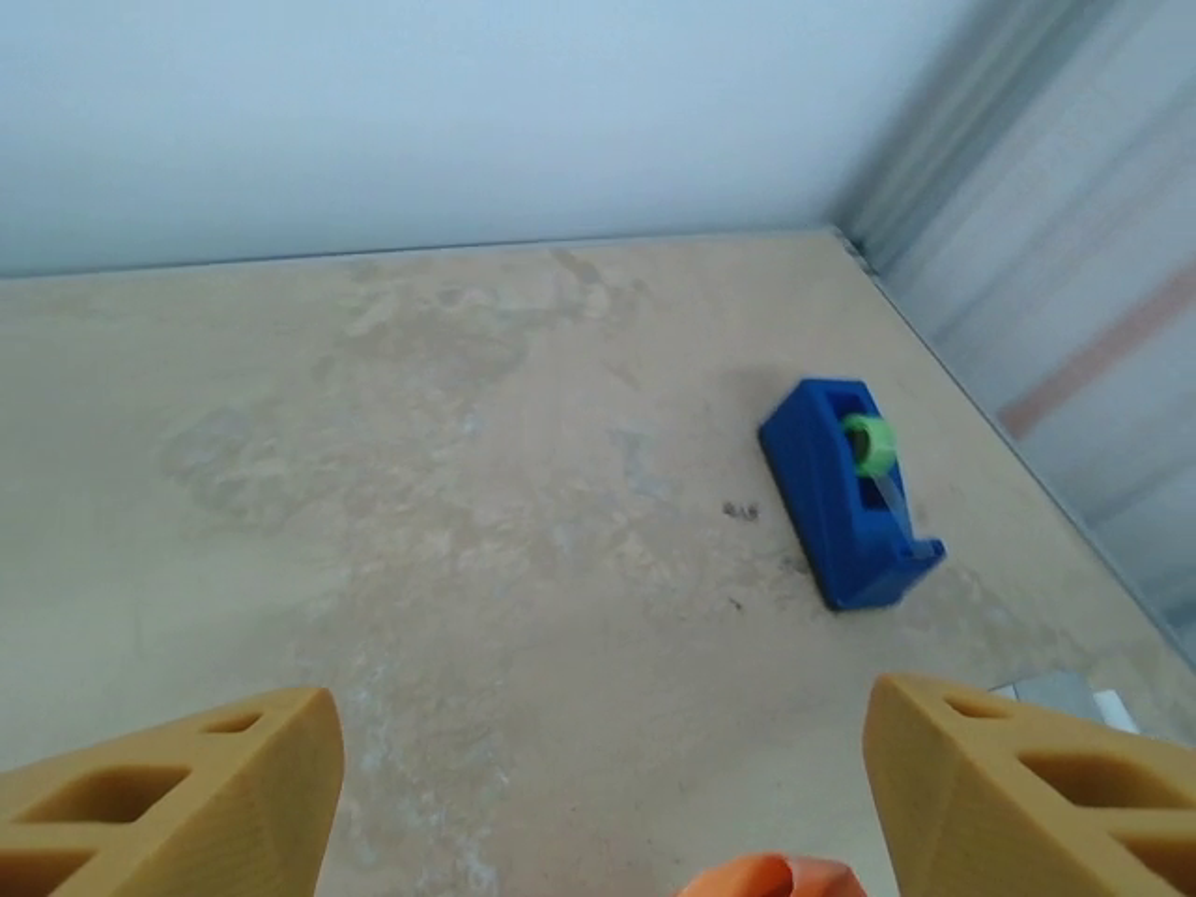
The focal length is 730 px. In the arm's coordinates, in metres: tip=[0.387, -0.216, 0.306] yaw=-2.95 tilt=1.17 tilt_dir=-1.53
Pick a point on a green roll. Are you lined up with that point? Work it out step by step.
Green roll: at (869, 434)
Where the gripper would land if lowered vertically: below the image
Error right in the image ≈ 0.263 m
Error up in the image ≈ 0.281 m
Image right, in the arm's axes = (cos(yaw), sin(yaw)) = (cos(-2.95), sin(-2.95)) = (-0.982, -0.190)
Image up, in the arm's axes = (-sin(yaw), cos(yaw)) = (0.190, -0.982)
Move = error right · image right + error up · image up = 0.263 · (-0.982, -0.190) + 0.281 · (0.190, -0.982) = (-0.205, -0.326) m
Goal = tip + move = (0.387, -0.216) + (-0.205, -0.326) = (0.182, -0.542) m
Distance to move = √((-0.205)² + (-0.326)²) = 0.385 m
Lined up (within 0.02 m)? 0.385 ≥ 0.02, so no
